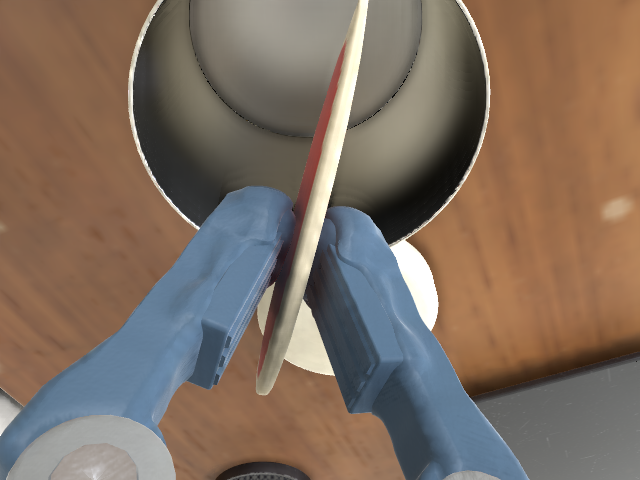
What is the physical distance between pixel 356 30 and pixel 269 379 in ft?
0.24

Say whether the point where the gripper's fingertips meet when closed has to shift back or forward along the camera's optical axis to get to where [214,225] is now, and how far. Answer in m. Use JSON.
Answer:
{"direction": "back", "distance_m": 0.020}

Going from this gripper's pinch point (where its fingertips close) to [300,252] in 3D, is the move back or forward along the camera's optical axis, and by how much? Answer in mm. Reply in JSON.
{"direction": "back", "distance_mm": 21}

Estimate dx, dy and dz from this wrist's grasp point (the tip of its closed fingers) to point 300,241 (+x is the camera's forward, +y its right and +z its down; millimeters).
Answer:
(-20, 2, 1)

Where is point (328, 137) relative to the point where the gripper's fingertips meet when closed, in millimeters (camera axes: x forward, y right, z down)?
(-20, 7, -18)

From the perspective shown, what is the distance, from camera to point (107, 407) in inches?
2.71

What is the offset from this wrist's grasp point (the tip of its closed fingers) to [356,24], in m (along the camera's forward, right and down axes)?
(-0.015, 0.013, -0.042)

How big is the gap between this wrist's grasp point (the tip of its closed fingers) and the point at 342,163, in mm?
104

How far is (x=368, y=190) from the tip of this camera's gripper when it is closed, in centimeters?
8.1

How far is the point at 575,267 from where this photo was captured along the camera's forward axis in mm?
303

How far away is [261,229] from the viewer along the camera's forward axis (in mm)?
103

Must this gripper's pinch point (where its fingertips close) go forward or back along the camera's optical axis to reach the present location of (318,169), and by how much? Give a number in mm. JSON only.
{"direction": "back", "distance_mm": 20}

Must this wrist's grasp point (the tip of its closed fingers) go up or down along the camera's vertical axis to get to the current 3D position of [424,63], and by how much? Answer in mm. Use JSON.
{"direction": "up", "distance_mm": 68}

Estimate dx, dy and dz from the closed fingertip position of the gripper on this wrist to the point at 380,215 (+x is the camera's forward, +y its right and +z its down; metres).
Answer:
(0.060, 0.026, -0.007)

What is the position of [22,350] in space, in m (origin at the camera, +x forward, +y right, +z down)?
(0.329, -0.182, 0.068)

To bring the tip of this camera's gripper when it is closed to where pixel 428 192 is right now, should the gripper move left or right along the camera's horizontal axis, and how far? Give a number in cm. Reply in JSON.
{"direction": "right", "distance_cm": 4.0}

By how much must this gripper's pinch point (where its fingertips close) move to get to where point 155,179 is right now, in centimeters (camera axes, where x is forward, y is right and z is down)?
(3.0, -4.1, -1.6)

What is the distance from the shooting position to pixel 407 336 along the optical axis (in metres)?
0.10
